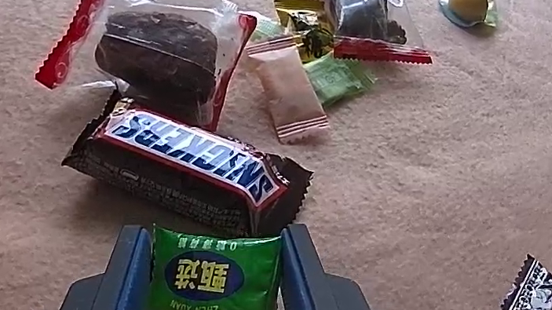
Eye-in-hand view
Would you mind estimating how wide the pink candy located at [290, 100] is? The pink candy located at [290, 100]: about 2.0 centimetres.
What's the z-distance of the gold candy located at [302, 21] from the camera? I'd estimate 22.5 centimetres.
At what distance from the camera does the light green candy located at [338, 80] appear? Maybe 20.8 centimetres.
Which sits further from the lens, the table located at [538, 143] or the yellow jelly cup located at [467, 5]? The yellow jelly cup is the farther one.
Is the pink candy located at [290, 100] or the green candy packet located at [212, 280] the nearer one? Closer: the green candy packet
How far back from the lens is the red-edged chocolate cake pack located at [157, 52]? Roughly 16.8 centimetres.
